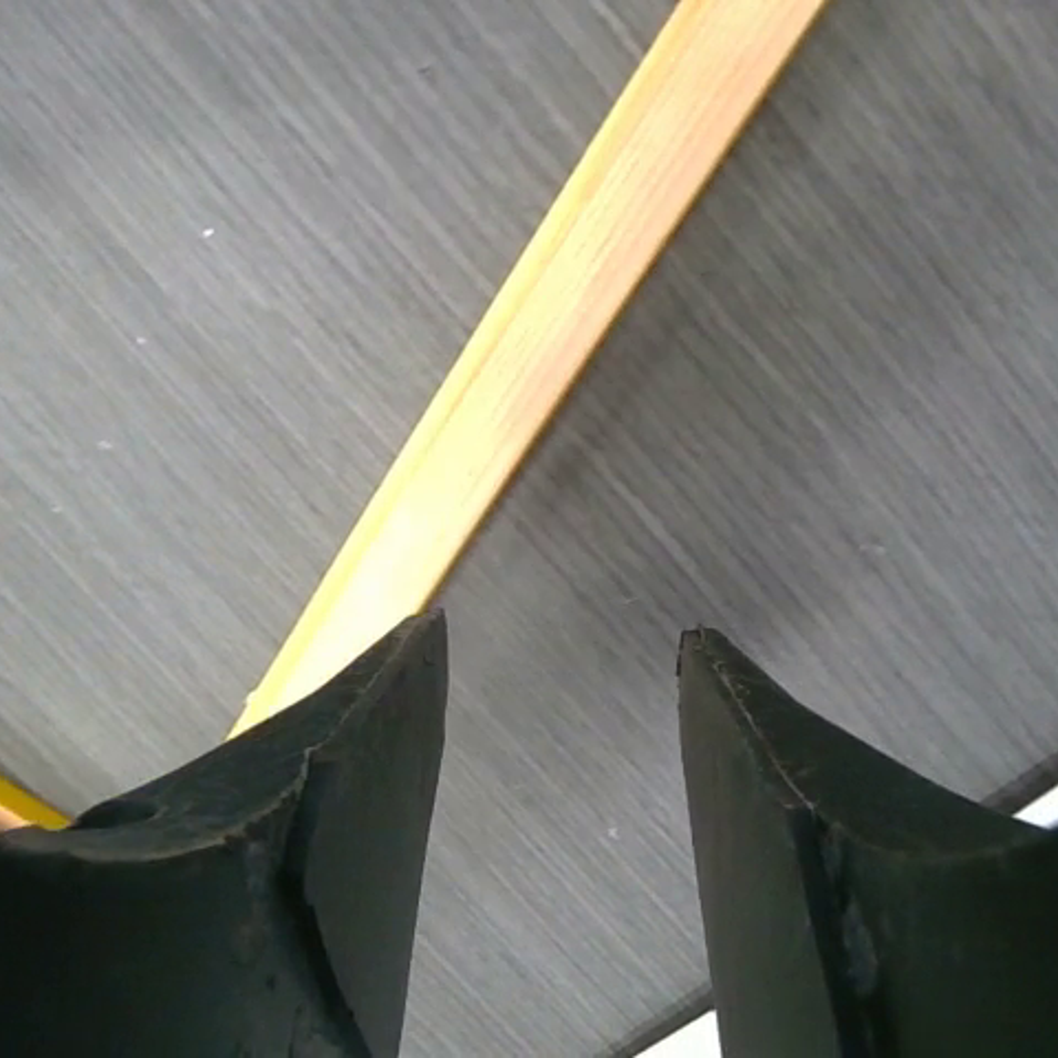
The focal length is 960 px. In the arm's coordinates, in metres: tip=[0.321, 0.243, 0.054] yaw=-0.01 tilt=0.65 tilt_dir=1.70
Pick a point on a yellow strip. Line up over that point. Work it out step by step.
Yellow strip: pixel (715, 60)
Where the gripper would land: (581, 567)
Gap right in the picture ≈ 0.022 m
Gap up in the picture ≈ 0.087 m
Picture right, in the arm's axes = (cos(yaw), sin(yaw)) = (cos(-0.01), sin(-0.01)) = (1.000, -0.010)
Picture up, in the arm's axes = (-sin(yaw), cos(yaw)) = (0.010, 1.000)
Move = gap right * picture right + gap up * picture up = 0.022 * (1.000, -0.010) + 0.087 * (0.010, 1.000) = (0.023, 0.087) m
New position = tip + move = (0.321, 0.243) + (0.023, 0.087) = (0.344, 0.330) m
Distance to move = sqrt(0.023^2 + 0.087^2) = 0.090 m
Already lined up (within 0.02 m)? 0.090 >= 0.02, so no
